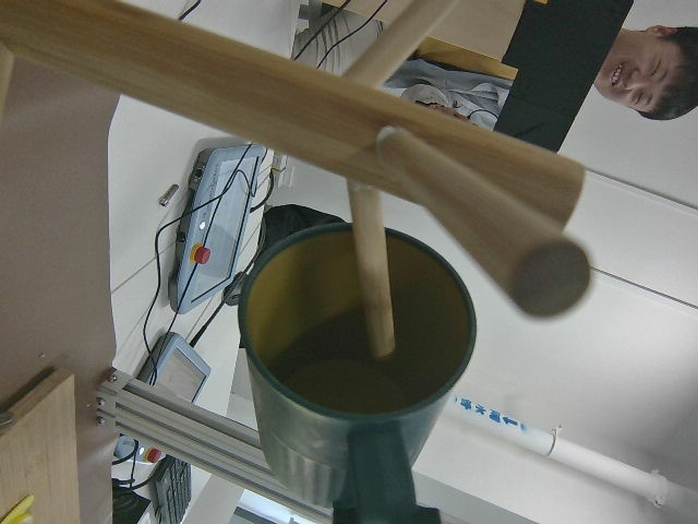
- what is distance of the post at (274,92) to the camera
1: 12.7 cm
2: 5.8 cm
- 1
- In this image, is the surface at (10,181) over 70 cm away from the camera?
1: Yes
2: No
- 2
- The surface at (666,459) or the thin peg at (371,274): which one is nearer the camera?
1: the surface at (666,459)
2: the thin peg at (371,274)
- 2
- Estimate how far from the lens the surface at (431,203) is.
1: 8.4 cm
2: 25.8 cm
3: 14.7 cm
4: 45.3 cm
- 1
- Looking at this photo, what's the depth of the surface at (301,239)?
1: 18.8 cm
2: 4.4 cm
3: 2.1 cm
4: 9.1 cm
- 1
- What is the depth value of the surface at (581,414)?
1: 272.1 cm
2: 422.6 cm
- 1
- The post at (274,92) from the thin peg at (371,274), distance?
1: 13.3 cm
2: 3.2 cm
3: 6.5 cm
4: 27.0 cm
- 3
